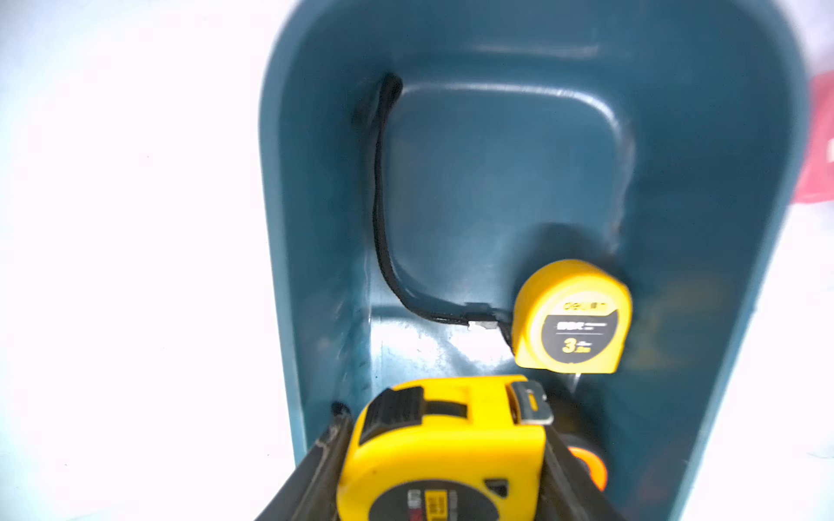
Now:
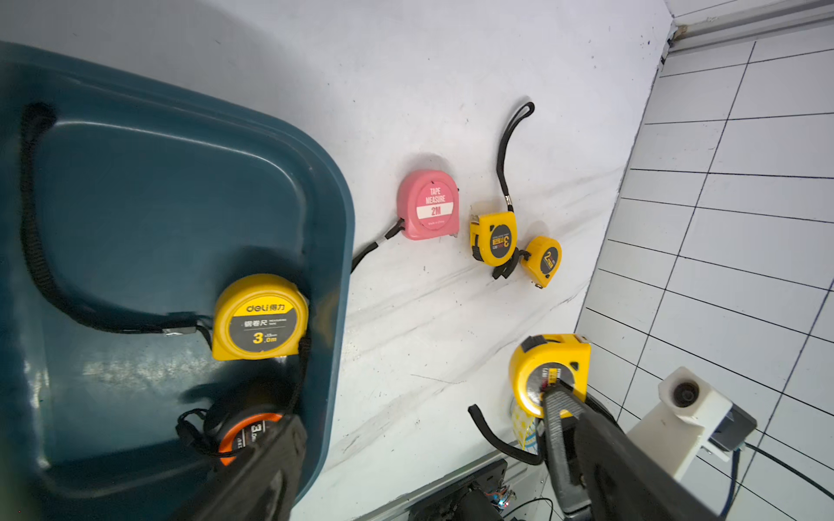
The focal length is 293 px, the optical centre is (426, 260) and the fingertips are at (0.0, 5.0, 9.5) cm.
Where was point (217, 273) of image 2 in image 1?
[513, 259]
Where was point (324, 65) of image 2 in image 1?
out of view
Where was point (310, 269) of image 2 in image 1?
[632, 254]
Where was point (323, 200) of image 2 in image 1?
[685, 137]
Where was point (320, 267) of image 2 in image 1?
[660, 249]
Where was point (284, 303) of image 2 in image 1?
[607, 302]
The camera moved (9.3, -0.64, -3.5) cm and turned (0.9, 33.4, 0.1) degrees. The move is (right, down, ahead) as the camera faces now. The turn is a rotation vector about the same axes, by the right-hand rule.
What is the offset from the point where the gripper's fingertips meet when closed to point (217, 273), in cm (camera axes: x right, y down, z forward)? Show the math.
Match in image 1: (513, 259)
Lens distortion: small
With the camera's turn undone = (513, 259) rotated by (-0.9, -33.4, -0.1) degrees = (337, 264)
Disparity in x = 337 - 217 = 120 px
Pixels from centre = 337 - 426 = -89 px
Depth = (focal length * move right - pixels from centre * move ahead) / disparity = (293 * 9.3 - (-89) * (-3.5)) / 120 = (2724.9 - 311.5) / 120 = 2413.4 / 120 = 20.1 cm
Right of the camera: about -14.5 cm
Down from the camera: about 0.9 cm
Offset = (right, down, depth) - fingertips = (-14.5, 0.9, 20.1) - (0.0, 5.0, 9.5) = (-14.5, -4.1, 10.6) cm
Between the fingers? no
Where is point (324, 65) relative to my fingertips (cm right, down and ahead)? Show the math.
Match in image 1: out of view, so can't triangulate
Depth: about 20.0 cm
Right of the camera: about -7.0 cm
Down from the camera: about -12.5 cm
Offset = (right, down, depth) - fingertips = (-7.0, -12.5, 20.0) - (0.0, 5.0, 9.5) = (-7.0, -17.5, 10.5) cm
Between the fingers? no
